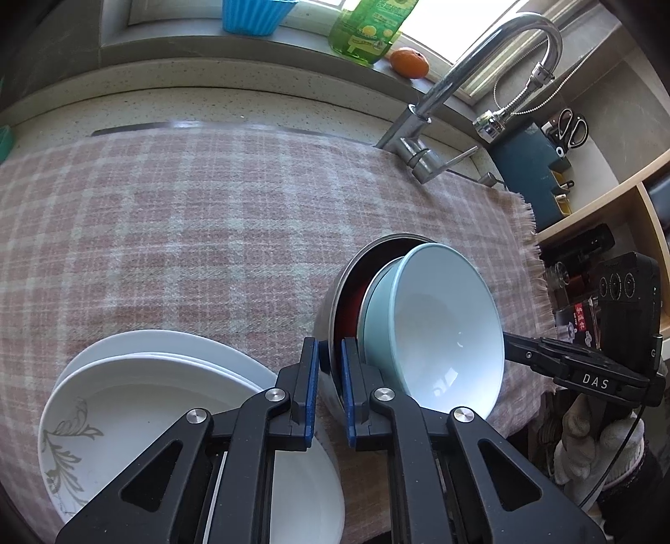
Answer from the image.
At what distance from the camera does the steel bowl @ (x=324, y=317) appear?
around 13.0 centimeters
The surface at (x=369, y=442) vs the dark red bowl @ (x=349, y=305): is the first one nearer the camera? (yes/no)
yes
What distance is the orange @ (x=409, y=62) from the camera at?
around 32.1 centimeters
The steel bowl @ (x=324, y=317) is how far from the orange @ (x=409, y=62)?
around 46.8 centimeters
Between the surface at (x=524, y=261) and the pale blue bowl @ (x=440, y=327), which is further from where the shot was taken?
the surface at (x=524, y=261)
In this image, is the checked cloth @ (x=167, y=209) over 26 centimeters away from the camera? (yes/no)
no
